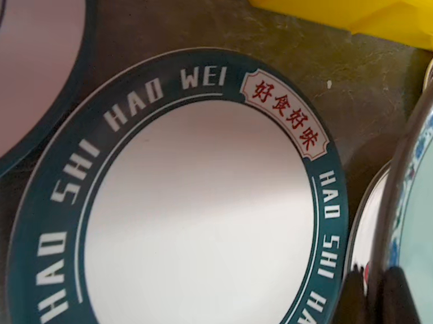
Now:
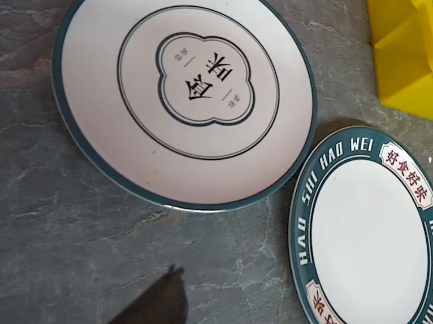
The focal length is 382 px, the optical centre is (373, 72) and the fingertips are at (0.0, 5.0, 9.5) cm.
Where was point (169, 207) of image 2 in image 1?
out of view
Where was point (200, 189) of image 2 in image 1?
out of view
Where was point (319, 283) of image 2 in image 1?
out of view
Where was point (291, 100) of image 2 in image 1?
[35, 5]
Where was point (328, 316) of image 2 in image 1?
out of view
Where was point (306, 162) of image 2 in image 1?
[63, 126]
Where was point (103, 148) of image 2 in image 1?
out of view
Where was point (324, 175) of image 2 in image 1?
[119, 139]
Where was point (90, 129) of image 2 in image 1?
out of view
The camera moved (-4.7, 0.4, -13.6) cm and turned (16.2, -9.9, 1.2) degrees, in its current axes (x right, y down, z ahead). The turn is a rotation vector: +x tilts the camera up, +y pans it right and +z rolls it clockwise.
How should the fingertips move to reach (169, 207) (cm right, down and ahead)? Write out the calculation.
Same point in image 1: out of view, so can't triangulate
Depth by eye: about 22.4 cm
Right of the camera: about -12.0 cm
Down from the camera: about 7.5 cm
Offset = (right, down, depth) - fingertips = (-12.0, 7.5, 22.4) - (0.0, 5.0, 9.5) = (-12.0, 2.5, 12.9) cm
If I closed now, would that point be between the fingertips? no
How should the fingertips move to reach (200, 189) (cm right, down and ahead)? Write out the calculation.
Same point in image 1: out of view, so can't triangulate
Depth by eye: about 25.0 cm
Right of the camera: about -11.4 cm
Down from the camera: about 7.2 cm
Offset = (right, down, depth) - fingertips = (-11.4, 7.2, 25.0) - (0.0, 5.0, 9.5) = (-11.4, 2.2, 15.5) cm
If I closed now, would that point be between the fingertips? no
